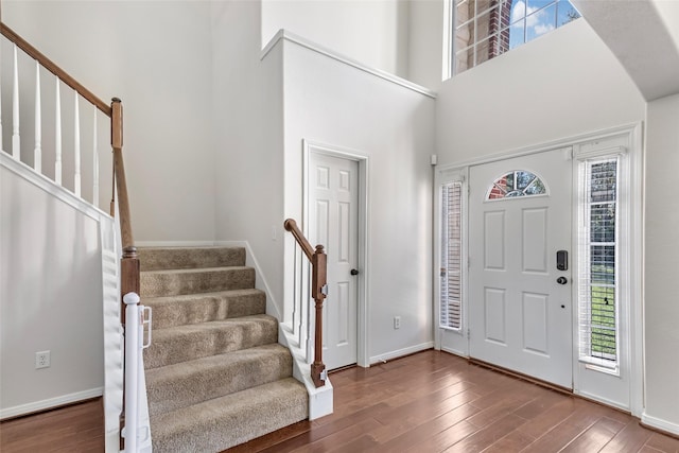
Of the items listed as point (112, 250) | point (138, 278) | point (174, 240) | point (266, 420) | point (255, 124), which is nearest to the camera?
point (138, 278)

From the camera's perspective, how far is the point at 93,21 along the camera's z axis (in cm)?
353

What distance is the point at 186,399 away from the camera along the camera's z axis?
7.36 ft

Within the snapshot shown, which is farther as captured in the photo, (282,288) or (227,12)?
(227,12)

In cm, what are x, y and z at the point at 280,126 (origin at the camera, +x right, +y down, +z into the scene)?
(-50, -85, 300)

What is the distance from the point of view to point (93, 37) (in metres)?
3.54

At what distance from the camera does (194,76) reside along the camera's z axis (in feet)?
13.5

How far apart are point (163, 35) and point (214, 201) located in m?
1.91

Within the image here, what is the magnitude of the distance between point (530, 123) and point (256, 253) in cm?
289

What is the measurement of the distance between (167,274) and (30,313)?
925 millimetres

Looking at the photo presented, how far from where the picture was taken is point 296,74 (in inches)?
120

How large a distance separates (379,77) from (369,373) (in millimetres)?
2989

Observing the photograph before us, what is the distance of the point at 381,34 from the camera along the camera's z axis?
14.5 ft

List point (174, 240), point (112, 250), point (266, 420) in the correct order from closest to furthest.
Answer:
point (266, 420), point (112, 250), point (174, 240)

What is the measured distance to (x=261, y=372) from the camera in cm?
256

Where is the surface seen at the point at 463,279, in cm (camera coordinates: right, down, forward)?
(136, 58, 386)

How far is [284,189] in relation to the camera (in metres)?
2.97

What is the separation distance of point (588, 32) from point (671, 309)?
227 centimetres

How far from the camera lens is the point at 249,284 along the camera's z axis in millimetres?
3318

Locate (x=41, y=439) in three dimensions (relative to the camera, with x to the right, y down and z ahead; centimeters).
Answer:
(-189, 136, 223)

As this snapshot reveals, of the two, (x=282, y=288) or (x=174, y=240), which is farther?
(x=174, y=240)

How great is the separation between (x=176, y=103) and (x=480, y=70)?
11.1ft

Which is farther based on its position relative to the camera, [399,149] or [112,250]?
[399,149]
